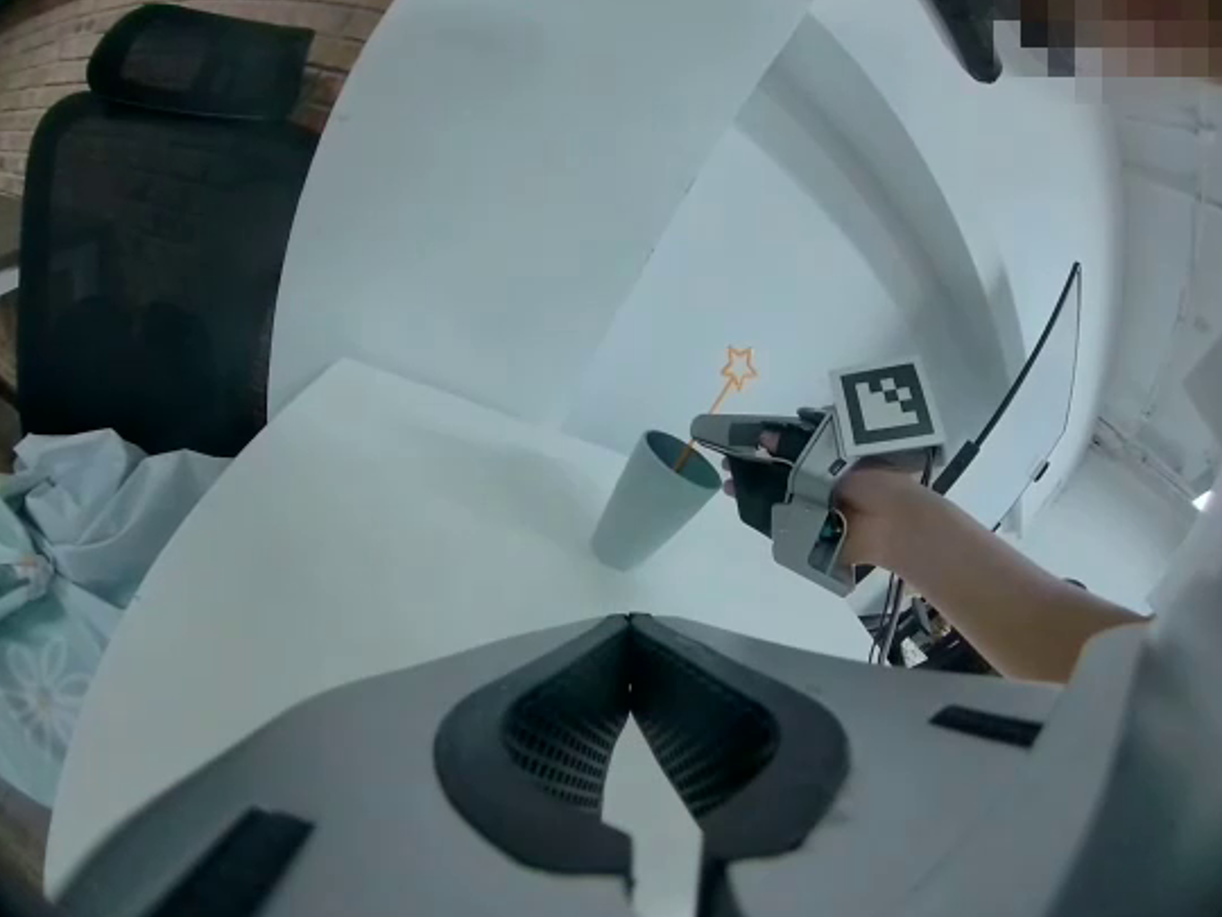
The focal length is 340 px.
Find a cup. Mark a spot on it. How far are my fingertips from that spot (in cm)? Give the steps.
Where the fingertips would meet: at (642, 611), depth ≈ 11.0 cm
Cup: at (650, 501), depth ≈ 26.5 cm
Ahead = object depth − fingertip depth = 26.5 − 11.0 = 15.5 cm
Right of the fingertips ≈ 1.7 cm
Down from the fingertips ≈ -1.6 cm
Total distance = √(ahead² + right² + down²) = √(15.5² + 1.7² + (-1.6)²) = 15.7 cm
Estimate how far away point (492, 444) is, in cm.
36.3
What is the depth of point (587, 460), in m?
0.45
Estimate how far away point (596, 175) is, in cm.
30.7
